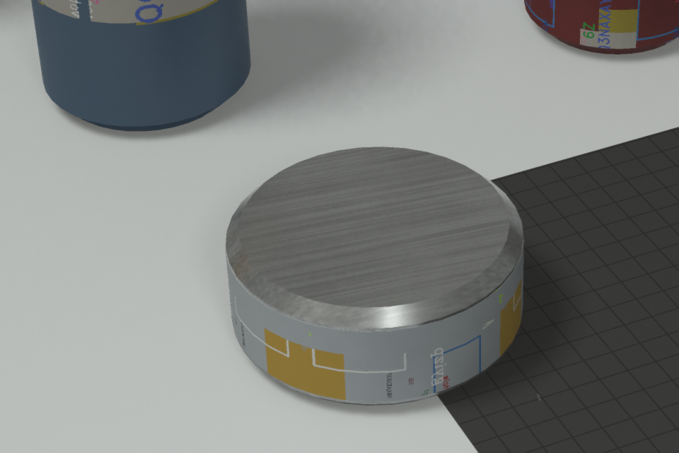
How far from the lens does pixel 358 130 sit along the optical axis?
70.1cm

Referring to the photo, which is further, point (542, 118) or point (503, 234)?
point (542, 118)

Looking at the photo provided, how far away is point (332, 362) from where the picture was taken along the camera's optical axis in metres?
0.576

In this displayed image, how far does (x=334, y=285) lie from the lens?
57.6 centimetres

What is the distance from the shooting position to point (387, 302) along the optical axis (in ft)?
1.867

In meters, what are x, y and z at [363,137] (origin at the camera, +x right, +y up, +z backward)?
(0.008, 0.029, -0.697)

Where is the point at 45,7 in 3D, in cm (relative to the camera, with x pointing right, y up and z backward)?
(-9.6, 7.1, -68.5)

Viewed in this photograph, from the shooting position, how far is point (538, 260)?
63.9cm

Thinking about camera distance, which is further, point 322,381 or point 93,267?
point 93,267

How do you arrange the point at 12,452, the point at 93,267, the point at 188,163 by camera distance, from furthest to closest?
1. the point at 188,163
2. the point at 93,267
3. the point at 12,452

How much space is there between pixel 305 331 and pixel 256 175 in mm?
119

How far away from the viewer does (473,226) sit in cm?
59.5

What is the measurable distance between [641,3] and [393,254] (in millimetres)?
176

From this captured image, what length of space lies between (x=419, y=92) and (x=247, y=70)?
59 mm

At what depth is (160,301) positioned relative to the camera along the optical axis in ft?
2.069

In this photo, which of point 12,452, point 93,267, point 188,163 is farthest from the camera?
point 188,163

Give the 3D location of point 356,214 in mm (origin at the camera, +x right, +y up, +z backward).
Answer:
(5, 4, -602)

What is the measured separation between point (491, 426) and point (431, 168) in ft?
0.273

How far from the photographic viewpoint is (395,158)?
0.624 m

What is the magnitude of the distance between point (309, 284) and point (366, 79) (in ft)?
0.539

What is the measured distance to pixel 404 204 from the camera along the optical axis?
1.985 ft

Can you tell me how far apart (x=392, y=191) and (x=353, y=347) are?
0.059 meters
